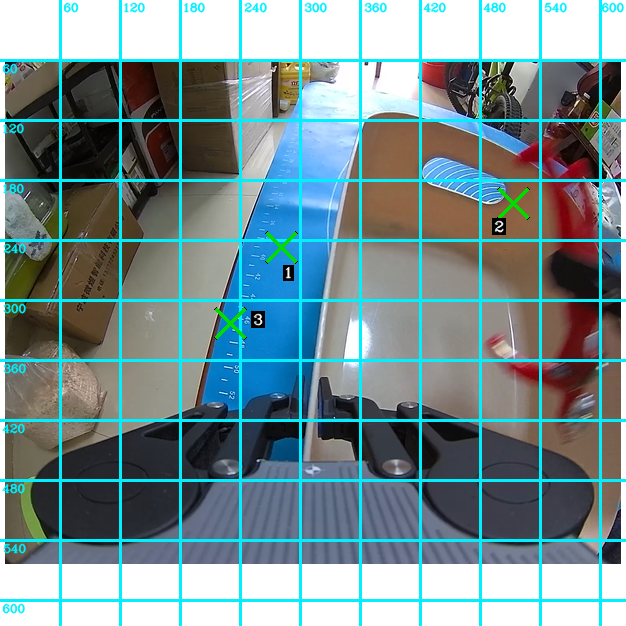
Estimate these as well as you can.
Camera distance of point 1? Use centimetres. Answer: ~25.4 centimeters.
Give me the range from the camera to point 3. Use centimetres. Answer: ~22.4 centimeters.
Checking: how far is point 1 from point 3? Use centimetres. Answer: ~8.4 centimeters.
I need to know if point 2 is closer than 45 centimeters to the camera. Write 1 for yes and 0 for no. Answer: 1
